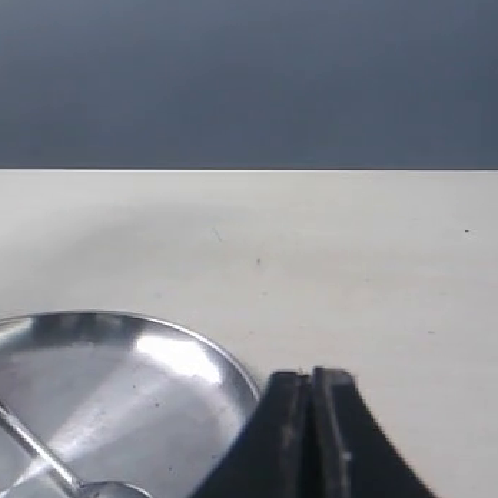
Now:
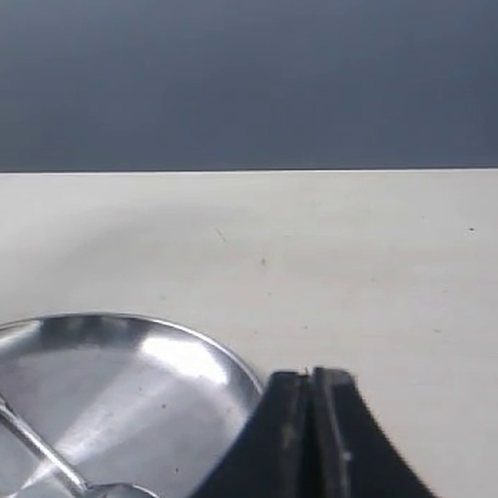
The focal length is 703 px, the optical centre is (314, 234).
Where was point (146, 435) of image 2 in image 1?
[140, 434]
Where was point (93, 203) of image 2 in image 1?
[89, 201]
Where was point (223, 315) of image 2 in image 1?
[219, 314]
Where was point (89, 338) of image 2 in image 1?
[83, 336]
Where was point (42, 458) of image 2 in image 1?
[34, 456]
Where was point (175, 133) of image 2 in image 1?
[172, 132]
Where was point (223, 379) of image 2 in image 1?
[218, 379]
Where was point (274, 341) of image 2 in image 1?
[269, 341]
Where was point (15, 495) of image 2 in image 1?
[6, 492]
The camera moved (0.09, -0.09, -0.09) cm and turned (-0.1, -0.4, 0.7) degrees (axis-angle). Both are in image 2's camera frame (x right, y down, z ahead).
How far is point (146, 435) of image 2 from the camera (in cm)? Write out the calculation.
In image 1: (140, 434)
Lens distortion: small
With the camera's turn undone = (140, 434) rotated by (0.1, 0.4, -0.7) degrees = (148, 434)
Shift in x = 148 - 146 = 2 px, too small to triangulate
Depth ≈ 38.3 cm
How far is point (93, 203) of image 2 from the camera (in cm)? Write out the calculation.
In image 1: (89, 201)
Lens distortion: small
With the camera's turn undone = (89, 201) rotated by (0.1, 0.4, -0.7) degrees = (94, 203)
Shift in x = 94 - 93 = 1 px, too small to triangulate
Depth ≈ 64.8 cm
